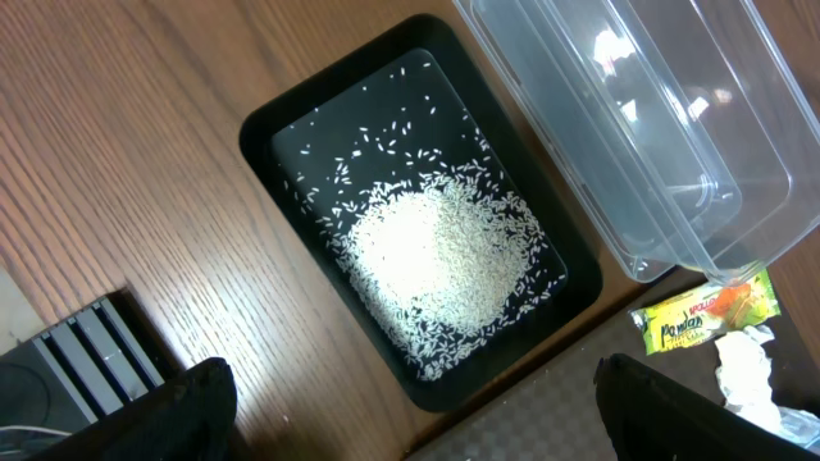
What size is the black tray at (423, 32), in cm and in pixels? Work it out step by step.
Actual span ≈ 28.8 cm
Edge pixels: (330, 67), (522, 355)
Span in the image = sqrt((522 - 330)^2 + (355 - 67)^2) = 346 px
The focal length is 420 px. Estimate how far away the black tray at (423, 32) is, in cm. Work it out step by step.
Distance from the camera = focal length * actual span / span in the image = 420 * 28.8 / 346 = 35.0 cm
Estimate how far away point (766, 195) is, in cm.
33.7
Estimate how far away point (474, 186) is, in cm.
36.1
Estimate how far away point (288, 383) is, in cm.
34.1
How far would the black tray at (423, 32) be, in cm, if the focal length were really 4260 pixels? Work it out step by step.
Distance from the camera = focal length * actual span / span in the image = 4260 * 28.8 / 346 = 354.6 cm
